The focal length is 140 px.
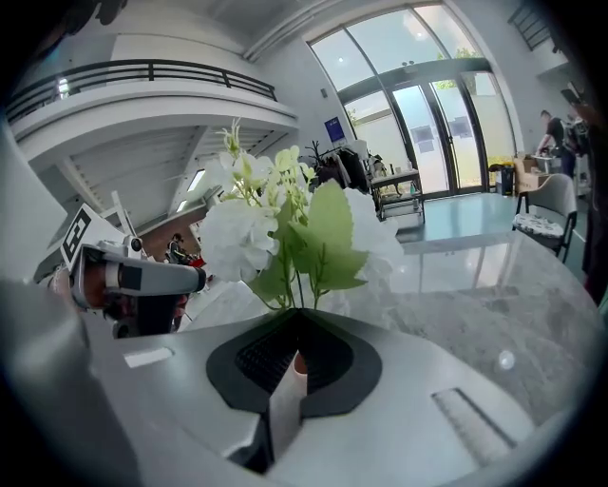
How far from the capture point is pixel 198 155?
8.059 feet

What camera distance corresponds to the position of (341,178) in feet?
8.260

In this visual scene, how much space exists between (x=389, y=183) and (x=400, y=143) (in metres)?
1.270

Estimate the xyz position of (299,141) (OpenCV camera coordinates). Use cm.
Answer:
(-4.3, -224.2, 290.6)

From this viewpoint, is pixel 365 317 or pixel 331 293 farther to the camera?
pixel 331 293

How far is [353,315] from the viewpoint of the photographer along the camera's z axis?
28.1 centimetres

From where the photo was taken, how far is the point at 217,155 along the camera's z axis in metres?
2.952

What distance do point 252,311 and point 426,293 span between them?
1.539ft

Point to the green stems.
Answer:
[290,285]

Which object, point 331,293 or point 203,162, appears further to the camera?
point 203,162

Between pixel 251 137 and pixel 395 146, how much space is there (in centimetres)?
322.6

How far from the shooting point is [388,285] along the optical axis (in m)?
0.312

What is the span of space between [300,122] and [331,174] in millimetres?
1644

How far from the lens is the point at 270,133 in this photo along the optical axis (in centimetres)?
309.9

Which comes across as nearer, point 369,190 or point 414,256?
point 414,256

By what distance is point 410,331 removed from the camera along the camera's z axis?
0.193 meters

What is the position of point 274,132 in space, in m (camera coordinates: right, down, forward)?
(-0.679, -2.643, 3.046)

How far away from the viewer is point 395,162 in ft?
7.902
